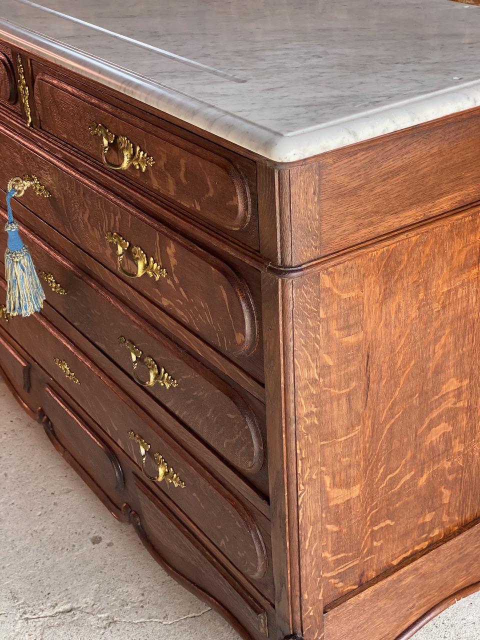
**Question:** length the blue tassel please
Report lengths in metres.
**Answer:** around 0.2 meters

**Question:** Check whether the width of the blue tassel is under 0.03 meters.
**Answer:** no

